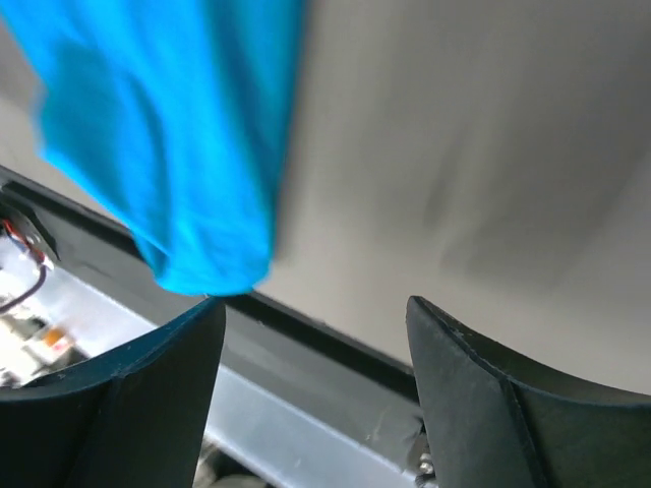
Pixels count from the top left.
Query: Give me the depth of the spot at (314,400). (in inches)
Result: About 12.9 inches.
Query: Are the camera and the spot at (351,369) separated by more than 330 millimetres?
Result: No
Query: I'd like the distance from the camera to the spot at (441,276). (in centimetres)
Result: About 16.5 centimetres from the camera.
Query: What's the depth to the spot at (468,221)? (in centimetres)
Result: Maybe 14.0 centimetres.
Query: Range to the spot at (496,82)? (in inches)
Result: Somewhere near 4.2 inches.
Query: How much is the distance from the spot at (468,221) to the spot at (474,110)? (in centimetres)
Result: Close to 4.1 centimetres.
